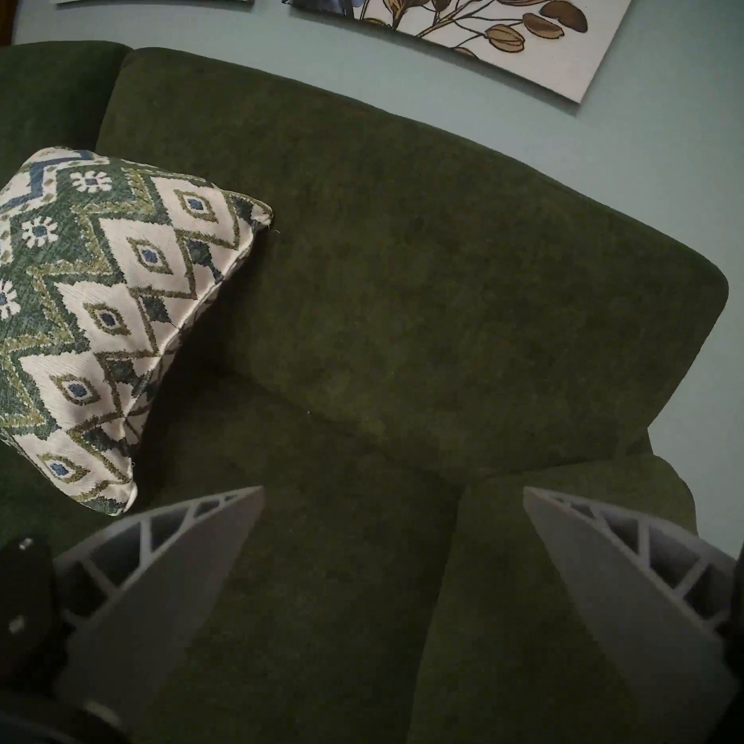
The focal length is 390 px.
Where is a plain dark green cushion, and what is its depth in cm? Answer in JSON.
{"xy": [434, 297], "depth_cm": 49.4}
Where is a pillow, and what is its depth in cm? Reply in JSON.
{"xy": [69, 300], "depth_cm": 34.3}
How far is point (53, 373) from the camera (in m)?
0.328
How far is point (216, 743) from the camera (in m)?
0.298
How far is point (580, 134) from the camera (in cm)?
64.6
